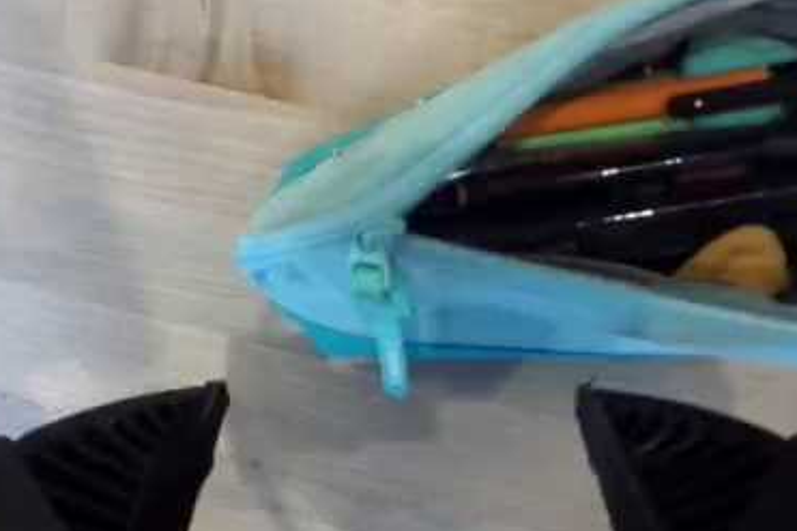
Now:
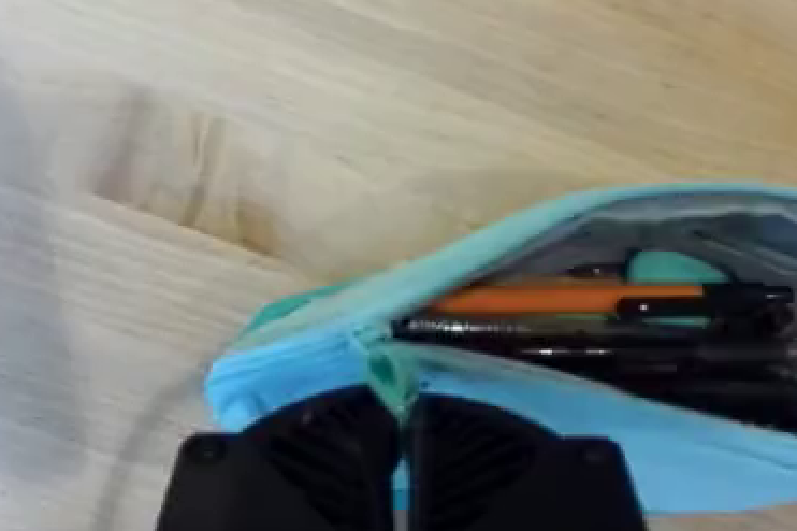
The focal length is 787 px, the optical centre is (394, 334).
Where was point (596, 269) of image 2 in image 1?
[647, 68]
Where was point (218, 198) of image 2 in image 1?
[232, 48]
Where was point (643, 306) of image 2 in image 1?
[698, 102]
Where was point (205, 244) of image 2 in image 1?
[226, 99]
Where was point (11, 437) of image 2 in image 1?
[80, 314]
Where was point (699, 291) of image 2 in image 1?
[765, 74]
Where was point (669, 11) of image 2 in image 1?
out of view
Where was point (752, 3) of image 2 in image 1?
out of view
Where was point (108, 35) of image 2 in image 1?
out of view
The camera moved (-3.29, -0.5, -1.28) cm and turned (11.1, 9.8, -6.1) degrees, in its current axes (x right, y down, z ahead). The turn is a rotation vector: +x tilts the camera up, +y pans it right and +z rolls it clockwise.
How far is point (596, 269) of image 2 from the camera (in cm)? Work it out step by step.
Same point in image 1: (647, 68)
Lens distortion: small
Corrected for the turn = (647, 68) rotated by (-11.1, -9.8, 6.1) degrees = (514, 255)
Disparity in x = 514 - 596 = -82 px
Pixels from centre = 514 - 394 = 120 px
Depth = (focal length * move right - pixels from centre * move ahead) / disparity = (787 * (-3.29) - 120 * (-1.28)) / (-82) = (-2589.23 - (-153.6)) / (-82) = -2435.63 / (-82) = 29.7 cm
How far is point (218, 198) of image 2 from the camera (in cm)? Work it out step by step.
Same point in image 1: (232, 48)
Lens distortion: small
Corrected for the turn = (232, 48) rotated by (-11.1, -9.8, 6.1) degrees = (122, 180)
Disparity in x = 122 - 218 = -96 px
Pixels from centre = 122 - 394 = -272 px
Depth = (focal length * move right - pixels from centre * move ahead) / disparity = (787 * (-3.29) - (-272) * (-1.28)) / (-96) = (-2589.23 - 348.16) / (-96) = -2937.39 / (-96) = 30.6 cm
